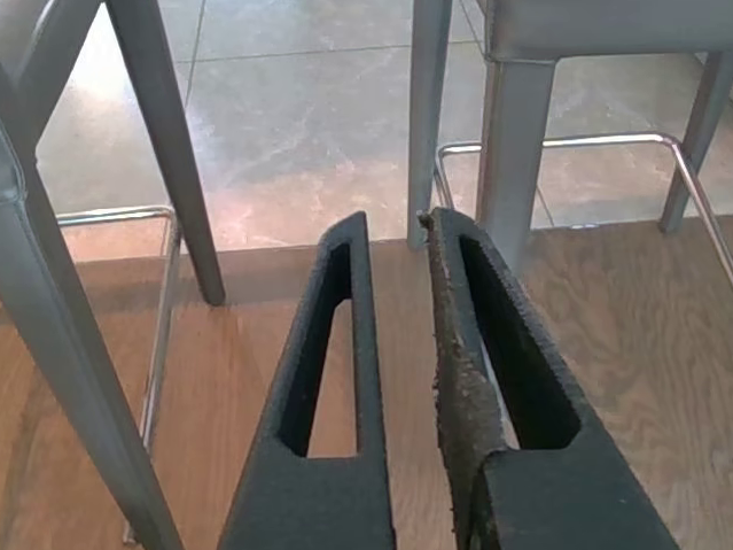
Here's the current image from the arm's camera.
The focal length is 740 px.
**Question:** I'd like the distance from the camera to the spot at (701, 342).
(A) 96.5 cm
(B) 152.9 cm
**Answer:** A

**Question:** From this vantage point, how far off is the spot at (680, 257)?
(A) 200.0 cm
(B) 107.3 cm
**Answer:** B

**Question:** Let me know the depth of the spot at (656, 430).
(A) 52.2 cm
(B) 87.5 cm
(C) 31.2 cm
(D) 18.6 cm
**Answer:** B

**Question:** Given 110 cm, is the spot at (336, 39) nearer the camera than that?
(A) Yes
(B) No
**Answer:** B

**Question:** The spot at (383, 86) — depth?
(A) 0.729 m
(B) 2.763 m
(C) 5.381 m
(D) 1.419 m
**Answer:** D

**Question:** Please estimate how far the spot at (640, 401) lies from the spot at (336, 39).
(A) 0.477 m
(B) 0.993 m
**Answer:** B

